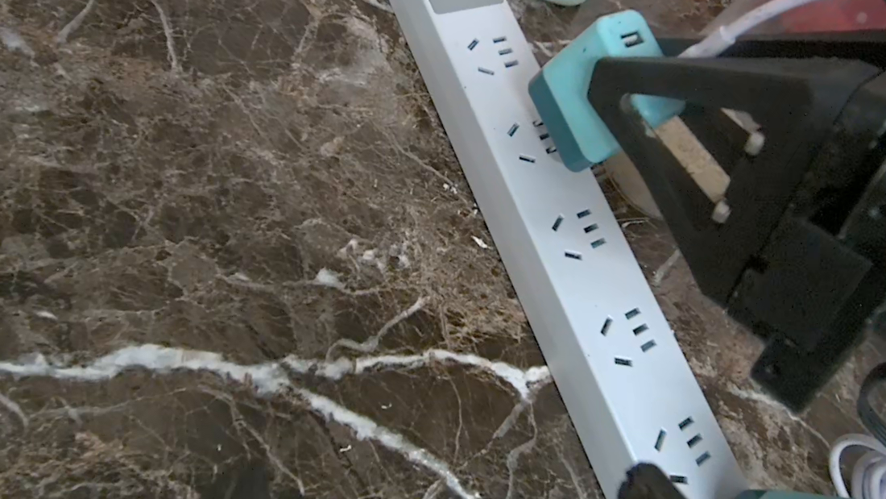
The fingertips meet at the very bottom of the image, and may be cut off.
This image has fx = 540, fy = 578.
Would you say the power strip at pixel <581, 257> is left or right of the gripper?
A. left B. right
B

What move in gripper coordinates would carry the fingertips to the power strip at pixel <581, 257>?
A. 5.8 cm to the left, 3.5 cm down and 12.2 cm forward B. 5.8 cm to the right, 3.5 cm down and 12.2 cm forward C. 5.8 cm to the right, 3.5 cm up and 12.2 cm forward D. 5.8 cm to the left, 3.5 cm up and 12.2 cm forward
B

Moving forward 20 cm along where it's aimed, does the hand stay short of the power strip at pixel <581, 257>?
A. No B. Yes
A

